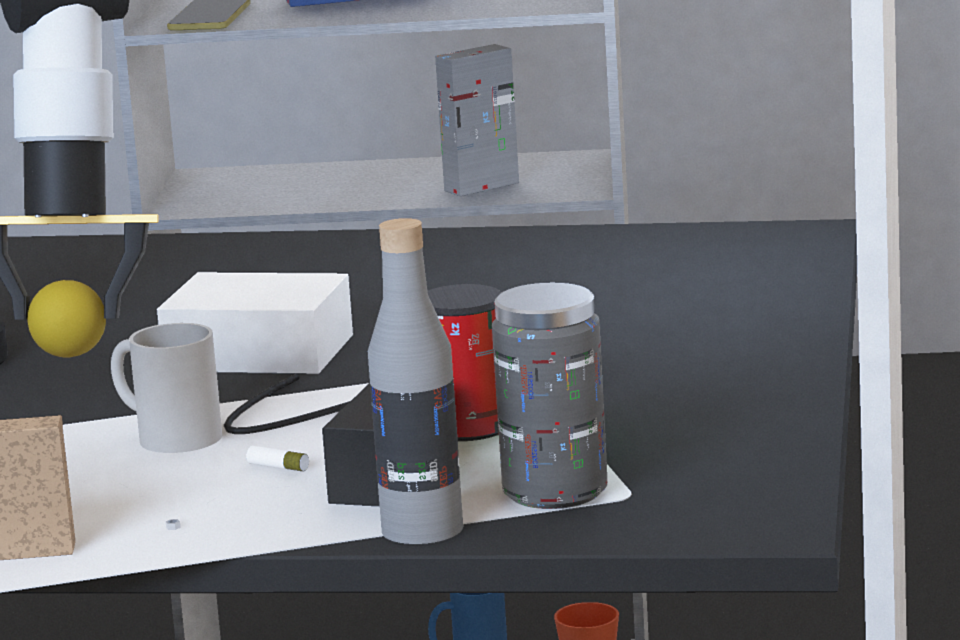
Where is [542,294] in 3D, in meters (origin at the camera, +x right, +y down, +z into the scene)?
(0.046, -0.019, 2.109)

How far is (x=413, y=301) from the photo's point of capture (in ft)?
6.66

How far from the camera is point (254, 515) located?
2143 mm

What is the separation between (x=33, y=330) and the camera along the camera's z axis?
208.4 centimetres

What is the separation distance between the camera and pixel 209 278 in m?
2.55

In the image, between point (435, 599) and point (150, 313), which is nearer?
point (150, 313)

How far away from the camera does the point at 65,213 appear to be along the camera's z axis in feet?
6.79

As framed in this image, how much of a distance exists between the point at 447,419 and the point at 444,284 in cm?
64.6

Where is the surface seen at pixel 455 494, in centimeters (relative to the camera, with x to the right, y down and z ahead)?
(-1.8, 12.6, 207.3)

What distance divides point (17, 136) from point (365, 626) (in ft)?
6.92

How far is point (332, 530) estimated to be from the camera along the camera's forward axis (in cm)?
210.4

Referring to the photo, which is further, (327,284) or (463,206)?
(463,206)

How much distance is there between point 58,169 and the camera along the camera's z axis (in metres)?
2.07

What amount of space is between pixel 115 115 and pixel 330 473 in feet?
9.86

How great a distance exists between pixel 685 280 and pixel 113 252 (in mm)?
597

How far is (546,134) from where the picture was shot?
5035 mm

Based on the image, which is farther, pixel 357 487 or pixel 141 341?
pixel 141 341
